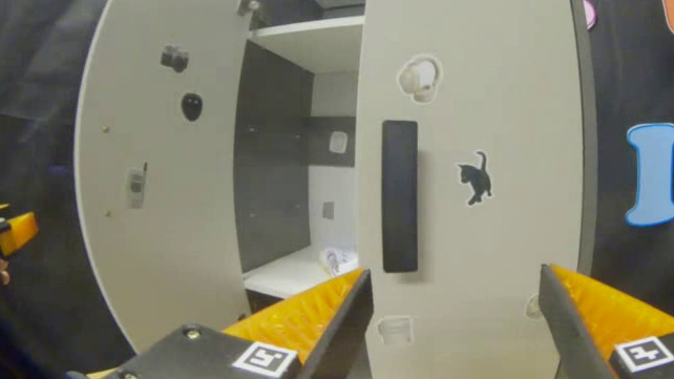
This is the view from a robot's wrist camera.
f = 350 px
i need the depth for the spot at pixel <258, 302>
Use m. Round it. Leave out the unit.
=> 0.57
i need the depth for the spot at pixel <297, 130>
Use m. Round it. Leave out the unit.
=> 0.72
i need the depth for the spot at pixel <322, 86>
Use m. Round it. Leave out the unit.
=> 0.75
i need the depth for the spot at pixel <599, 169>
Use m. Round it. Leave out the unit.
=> 0.68
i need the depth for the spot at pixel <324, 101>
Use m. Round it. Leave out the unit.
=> 0.75
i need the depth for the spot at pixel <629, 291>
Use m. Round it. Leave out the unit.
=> 0.66
